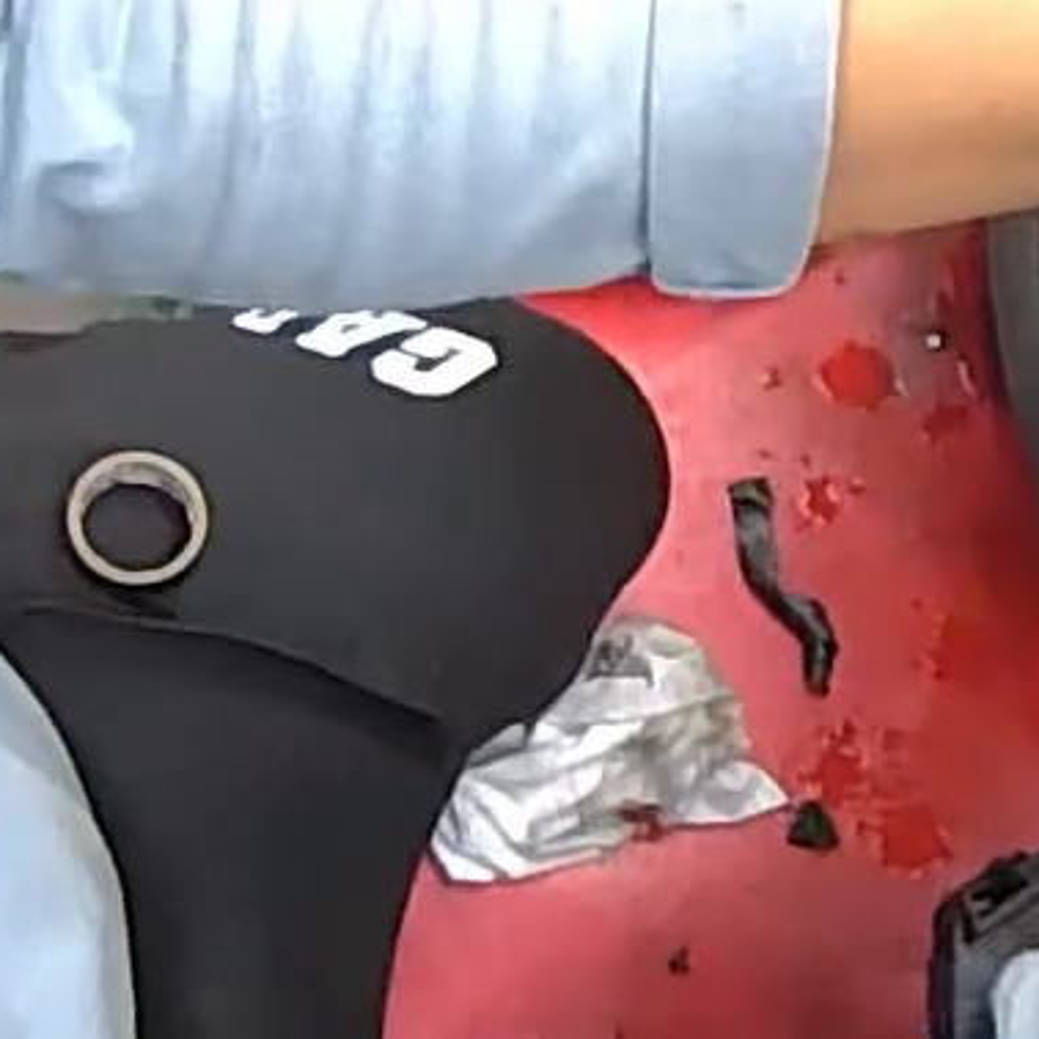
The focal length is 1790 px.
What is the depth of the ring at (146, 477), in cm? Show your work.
Edges: (64, 518), (210, 518)
True size ≈ 4.8 cm
Size in pixels = 210 − 64 = 146 px
Depth = focal length × true size / size in pixels = 1790 × 4.8 / 146 = 58.8 cm
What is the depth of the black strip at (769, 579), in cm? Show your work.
Edges: (732, 482), (828, 693)
True size ≈ 10.7 cm
Size in pixels = √((828 − 732)² + (693 − 482)²) = 232 px
Depth = focal length × true size / size in pixels = 1790 × 10.7 / 232 = 82.6 cm
